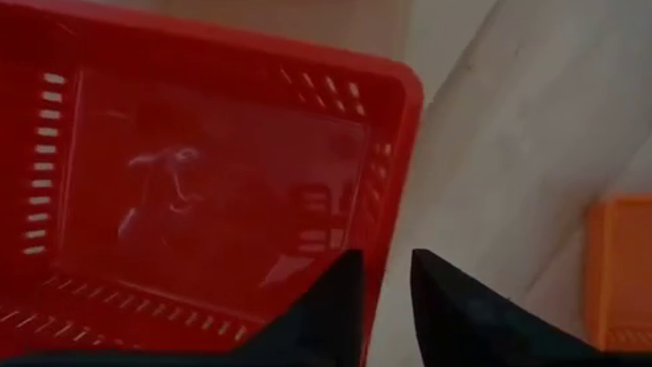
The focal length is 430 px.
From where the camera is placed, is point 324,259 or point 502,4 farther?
point 502,4

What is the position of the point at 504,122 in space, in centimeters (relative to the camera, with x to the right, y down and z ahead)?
(12.9, -4.4, 30.2)

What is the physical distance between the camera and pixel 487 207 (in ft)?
1.01

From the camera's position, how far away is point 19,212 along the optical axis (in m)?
0.18

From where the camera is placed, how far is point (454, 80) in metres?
0.30

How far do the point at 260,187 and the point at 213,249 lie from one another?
0.111 feet

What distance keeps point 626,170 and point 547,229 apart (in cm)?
6.9

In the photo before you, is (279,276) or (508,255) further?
(508,255)

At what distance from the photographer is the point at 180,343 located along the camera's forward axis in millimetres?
159

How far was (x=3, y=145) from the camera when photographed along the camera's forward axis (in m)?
0.17

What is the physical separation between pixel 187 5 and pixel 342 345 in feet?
1.09

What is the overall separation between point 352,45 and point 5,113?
217mm

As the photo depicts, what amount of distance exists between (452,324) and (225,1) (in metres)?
0.32

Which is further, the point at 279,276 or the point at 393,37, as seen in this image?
the point at 393,37

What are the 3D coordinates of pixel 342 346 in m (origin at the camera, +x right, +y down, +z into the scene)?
(0.002, 0.024, 0.061)

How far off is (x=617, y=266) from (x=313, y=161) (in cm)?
26.2

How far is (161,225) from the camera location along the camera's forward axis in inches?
7.25

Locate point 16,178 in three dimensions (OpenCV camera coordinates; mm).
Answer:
(-122, -2, 175)

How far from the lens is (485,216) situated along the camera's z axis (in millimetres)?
310

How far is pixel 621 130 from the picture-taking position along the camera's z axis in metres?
0.29

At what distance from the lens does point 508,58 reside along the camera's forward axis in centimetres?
29.8
